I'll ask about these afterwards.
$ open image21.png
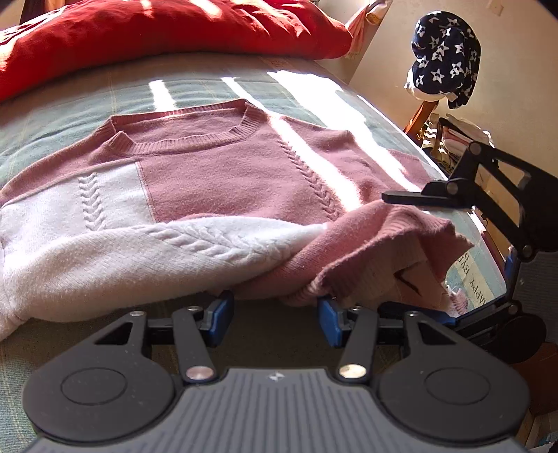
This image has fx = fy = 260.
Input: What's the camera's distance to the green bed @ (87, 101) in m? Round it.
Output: 0.29
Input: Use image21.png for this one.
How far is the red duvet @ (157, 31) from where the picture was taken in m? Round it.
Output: 0.36
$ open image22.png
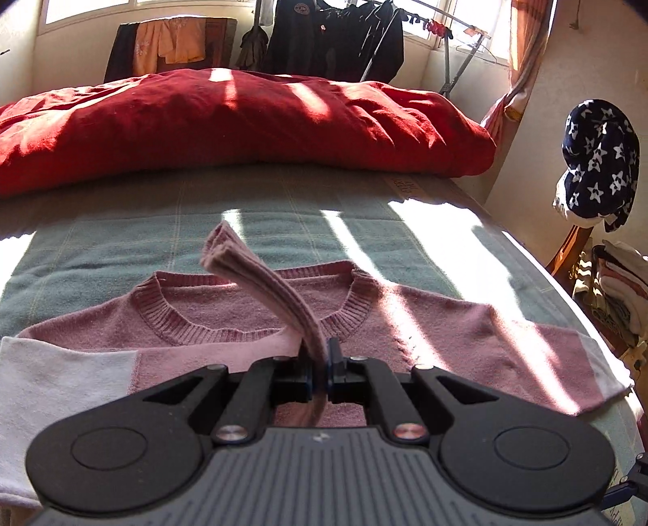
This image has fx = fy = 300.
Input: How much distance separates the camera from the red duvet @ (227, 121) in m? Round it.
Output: 0.42
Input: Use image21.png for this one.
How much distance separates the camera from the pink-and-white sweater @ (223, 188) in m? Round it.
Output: 0.25
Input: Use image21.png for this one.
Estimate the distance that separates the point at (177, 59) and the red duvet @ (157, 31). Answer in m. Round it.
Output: 0.08
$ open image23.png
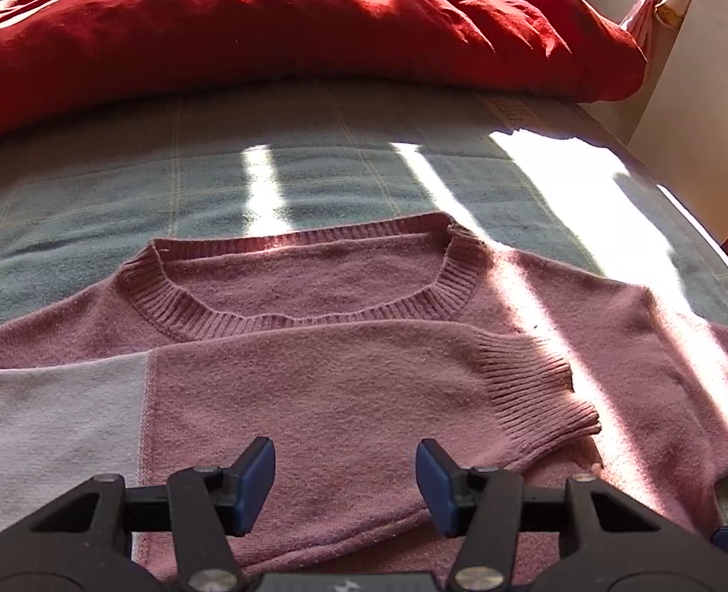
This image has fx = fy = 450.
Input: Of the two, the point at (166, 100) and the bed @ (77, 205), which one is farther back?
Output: point at (166, 100)
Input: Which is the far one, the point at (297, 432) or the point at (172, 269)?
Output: point at (172, 269)
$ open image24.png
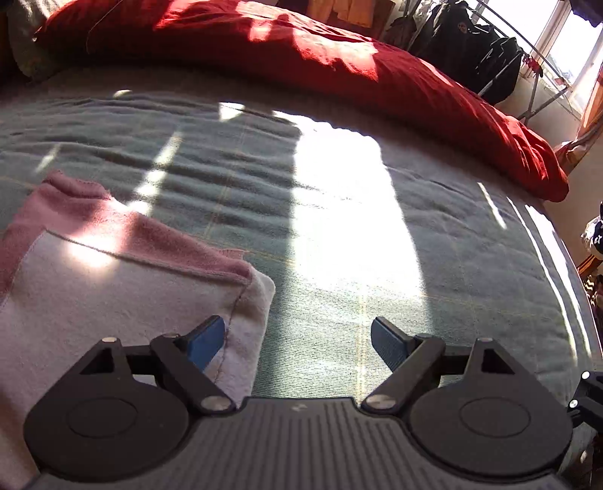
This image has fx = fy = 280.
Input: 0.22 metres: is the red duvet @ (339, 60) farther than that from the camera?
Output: Yes.
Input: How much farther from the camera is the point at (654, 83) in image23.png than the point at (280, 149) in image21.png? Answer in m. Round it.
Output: 1.03
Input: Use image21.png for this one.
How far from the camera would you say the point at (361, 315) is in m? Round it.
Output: 0.10
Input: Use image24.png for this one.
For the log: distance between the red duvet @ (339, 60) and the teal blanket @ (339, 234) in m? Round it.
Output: 0.43
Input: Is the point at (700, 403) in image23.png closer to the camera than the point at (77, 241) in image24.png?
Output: No.
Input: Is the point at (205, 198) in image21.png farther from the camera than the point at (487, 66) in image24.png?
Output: No.
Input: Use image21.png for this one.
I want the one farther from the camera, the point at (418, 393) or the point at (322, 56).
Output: point at (322, 56)
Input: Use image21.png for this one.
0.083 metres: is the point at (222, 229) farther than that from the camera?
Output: Yes.
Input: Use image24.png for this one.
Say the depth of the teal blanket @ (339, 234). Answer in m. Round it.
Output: 0.31
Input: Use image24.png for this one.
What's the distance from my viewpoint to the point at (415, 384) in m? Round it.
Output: 0.07
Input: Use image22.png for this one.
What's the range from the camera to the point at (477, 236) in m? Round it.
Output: 0.47
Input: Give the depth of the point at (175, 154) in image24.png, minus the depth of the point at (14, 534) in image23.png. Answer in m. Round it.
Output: 0.26
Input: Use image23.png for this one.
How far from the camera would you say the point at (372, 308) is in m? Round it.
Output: 0.25
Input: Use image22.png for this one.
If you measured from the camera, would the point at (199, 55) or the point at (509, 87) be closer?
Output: point at (199, 55)
